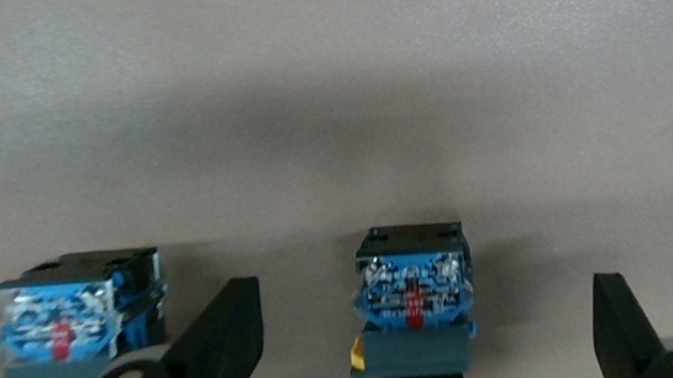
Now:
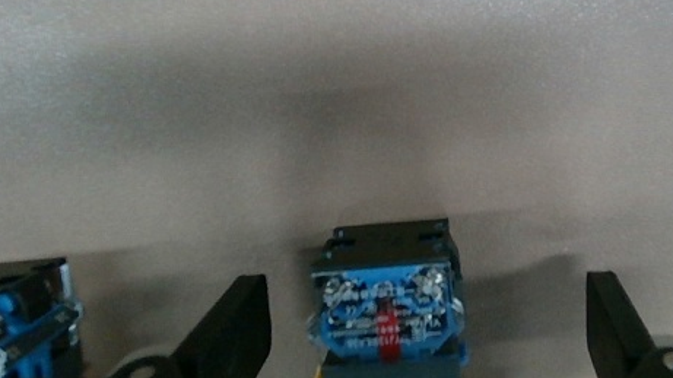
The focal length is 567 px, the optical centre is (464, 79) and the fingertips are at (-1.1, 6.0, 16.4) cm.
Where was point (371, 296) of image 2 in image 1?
[402, 277]
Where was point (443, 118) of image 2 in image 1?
[458, 141]
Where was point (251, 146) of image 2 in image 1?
[306, 161]
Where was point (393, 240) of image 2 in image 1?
[418, 236]
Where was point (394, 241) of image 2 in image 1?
[419, 237]
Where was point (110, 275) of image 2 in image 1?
[191, 262]
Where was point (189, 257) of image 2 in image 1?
[254, 249]
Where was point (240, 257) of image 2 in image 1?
[295, 248]
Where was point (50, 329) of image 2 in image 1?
[146, 303]
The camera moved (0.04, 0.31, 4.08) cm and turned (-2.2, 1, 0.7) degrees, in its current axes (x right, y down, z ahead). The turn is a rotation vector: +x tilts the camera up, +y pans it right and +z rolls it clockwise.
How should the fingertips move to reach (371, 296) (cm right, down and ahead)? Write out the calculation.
In image 1: (402, 277)
Lens distortion: small
Without the rotation = (402, 277) rotated by (2.2, -1, -0.7) degrees = (395, 254)
Disparity in y = 254 - 296 = -42 px
Pixels from centre = 254 - 79 = 175 px
Depth = (focal length × move down - pixels from centre × move ahead) / disparity = (567 × 0.31 - 175 × 4.08) / (-42) = (175.77 - 714) / (-42) = -538.23 / (-42) = 12.8 cm
Right of the camera = (x - centre x) × depth / focal length = (371 - 464) × 12.8 / 567 = -2.1 cm
Down from the camera = (y - centre y) × depth / focal length = (296 - 79) × 12.8 / 567 = 4.9 cm
Offset = (right, down, depth) - fingertips = (-2.1, 4.9, 12.8) - (-1.1, 6.0, 16.4) = (-1.0, -1.1, -3.6) cm
Between the fingers? maybe
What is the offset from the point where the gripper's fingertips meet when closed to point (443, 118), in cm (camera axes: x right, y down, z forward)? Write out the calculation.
In image 1: (458, 141)
Lens distortion: small
Without the rotation = (458, 141) rotated by (2.2, -1, -0.7) degrees = (449, 119)
Disparity in x = 449 - 443 = 6 px, too small to triangulate
Estimated depth ≈ 15.3 cm
Right of the camera = (x - centre x) × depth / focal length = (443 - 464) × 15.3 / 567 = -0.6 cm
Down from the camera = (y - centre y) × depth / focal length = (118 - 79) × 15.3 / 567 = 1.1 cm
Offset = (right, down, depth) - fingertips = (-0.6, 1.1, 15.3) - (-1.1, 6.0, 16.4) = (0.5, -4.9, -1.1) cm
Between the fingers? no
